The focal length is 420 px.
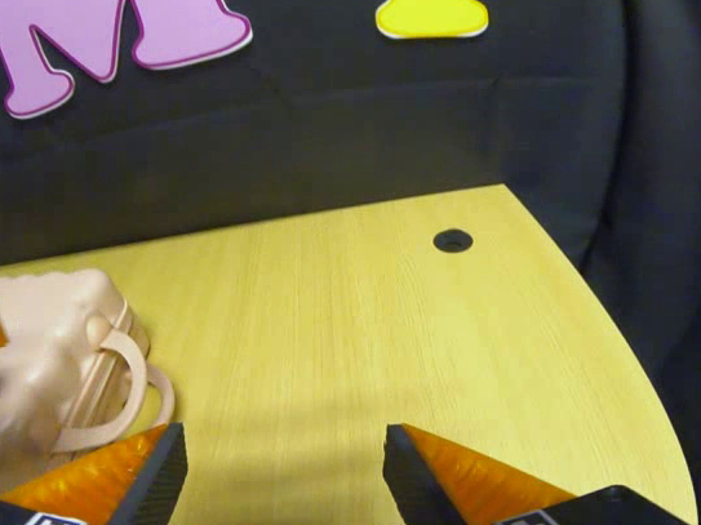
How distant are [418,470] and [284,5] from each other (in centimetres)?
51.7

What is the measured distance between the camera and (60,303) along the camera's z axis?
346mm

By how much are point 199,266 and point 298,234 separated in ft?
0.533

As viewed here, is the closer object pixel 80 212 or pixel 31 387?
pixel 31 387

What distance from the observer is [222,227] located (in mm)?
653

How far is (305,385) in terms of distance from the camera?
40.3 cm

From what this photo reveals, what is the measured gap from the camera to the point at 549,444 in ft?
0.996

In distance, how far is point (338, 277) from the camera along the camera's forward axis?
0.539m

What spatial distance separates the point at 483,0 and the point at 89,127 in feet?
1.886

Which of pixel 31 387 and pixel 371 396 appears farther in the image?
pixel 371 396

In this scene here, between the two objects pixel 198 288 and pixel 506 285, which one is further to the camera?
pixel 198 288

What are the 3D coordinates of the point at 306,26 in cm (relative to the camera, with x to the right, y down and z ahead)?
(-4.0, -32.5, 42.9)

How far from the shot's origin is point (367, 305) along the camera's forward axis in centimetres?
49.2

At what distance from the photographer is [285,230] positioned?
64.7 cm

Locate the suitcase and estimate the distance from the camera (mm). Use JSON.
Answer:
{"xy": [13, 386], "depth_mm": 240}

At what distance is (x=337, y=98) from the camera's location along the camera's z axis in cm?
51.1

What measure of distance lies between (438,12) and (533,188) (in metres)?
0.368

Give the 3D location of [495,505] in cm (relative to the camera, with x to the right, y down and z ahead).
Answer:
(4.3, 7.3, 9.0)
